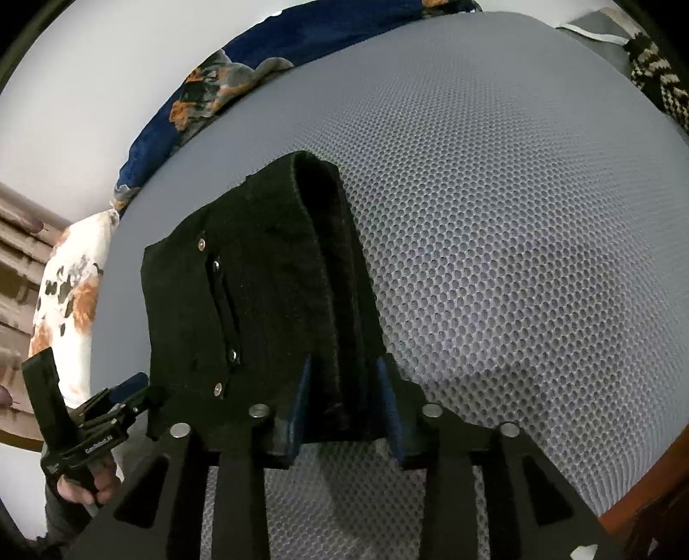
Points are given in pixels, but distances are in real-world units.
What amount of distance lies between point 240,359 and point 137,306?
0.311m

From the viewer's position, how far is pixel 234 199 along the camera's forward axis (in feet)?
0.546

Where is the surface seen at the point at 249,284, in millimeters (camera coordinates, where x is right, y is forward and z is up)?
(-60, 162, 5)

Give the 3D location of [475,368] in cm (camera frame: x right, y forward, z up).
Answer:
(6.9, 12.4, -4.0)

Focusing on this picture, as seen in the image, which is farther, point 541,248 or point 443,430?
point 541,248

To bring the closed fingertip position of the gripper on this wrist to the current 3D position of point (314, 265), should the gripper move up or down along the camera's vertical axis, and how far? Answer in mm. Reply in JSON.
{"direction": "up", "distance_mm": 51}

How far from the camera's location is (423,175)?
0.172m

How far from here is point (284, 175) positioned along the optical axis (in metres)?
0.148

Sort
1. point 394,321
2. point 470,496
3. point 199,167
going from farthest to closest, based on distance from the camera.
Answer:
point 199,167
point 394,321
point 470,496

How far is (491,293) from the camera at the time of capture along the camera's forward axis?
0.132 m

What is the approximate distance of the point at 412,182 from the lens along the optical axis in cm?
17.4

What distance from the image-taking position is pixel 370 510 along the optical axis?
11.9cm

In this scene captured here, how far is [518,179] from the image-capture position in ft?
0.460

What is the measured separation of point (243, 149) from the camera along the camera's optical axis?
306 millimetres

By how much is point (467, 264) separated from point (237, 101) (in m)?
0.534

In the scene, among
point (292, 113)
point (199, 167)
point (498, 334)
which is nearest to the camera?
point (498, 334)

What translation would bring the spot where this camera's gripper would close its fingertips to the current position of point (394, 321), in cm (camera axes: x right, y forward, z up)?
(2.9, 2.3, 2.0)

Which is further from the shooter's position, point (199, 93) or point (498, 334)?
point (199, 93)

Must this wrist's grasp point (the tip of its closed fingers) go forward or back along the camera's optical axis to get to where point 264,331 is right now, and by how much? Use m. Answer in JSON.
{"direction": "forward", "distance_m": 0.025}

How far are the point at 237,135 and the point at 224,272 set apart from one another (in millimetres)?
286

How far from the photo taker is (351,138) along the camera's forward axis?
218 mm

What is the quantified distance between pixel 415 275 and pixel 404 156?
0.102 m

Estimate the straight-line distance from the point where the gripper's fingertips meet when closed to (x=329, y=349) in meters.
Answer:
0.012

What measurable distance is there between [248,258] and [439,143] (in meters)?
0.166

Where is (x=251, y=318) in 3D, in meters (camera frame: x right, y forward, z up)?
(-0.058, 0.160, -0.017)

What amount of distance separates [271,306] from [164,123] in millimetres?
577

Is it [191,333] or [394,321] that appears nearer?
[394,321]
